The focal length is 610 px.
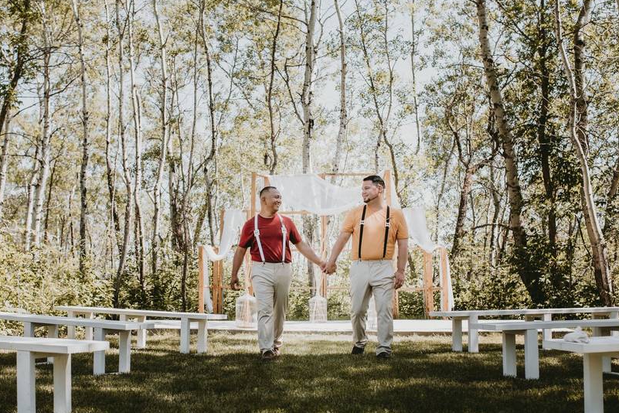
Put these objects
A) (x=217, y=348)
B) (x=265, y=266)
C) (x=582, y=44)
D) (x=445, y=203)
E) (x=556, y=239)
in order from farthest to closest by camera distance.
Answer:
(x=445, y=203) > (x=556, y=239) > (x=582, y=44) > (x=217, y=348) > (x=265, y=266)

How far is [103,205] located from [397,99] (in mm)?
24785

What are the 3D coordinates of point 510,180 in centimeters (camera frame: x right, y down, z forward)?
(405, -52, 1234)

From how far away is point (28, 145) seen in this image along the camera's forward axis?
1201 inches

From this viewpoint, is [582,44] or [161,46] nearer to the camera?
[582,44]

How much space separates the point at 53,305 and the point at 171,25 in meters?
15.5

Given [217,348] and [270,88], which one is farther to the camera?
[270,88]

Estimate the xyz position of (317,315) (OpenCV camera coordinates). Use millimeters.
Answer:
(158, 2219, 12544)

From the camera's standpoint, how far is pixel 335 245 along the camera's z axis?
22.1 feet

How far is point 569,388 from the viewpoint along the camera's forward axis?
15.3 ft

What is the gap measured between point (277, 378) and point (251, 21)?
18457mm

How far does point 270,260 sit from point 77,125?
25.0 metres

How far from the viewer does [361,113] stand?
83.0 feet

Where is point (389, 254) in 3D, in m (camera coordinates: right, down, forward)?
(0.87, 0.52, 6.60)

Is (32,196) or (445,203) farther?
(445,203)

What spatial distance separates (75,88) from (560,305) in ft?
72.7

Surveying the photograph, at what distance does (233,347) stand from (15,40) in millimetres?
7690

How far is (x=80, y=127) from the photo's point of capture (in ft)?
95.5

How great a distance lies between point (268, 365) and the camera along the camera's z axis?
20.1 ft

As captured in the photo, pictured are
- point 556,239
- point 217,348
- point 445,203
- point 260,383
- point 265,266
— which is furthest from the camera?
point 445,203

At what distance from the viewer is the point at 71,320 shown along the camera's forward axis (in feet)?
19.6

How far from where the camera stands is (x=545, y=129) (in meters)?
12.9

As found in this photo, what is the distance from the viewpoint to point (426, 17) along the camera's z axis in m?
23.9
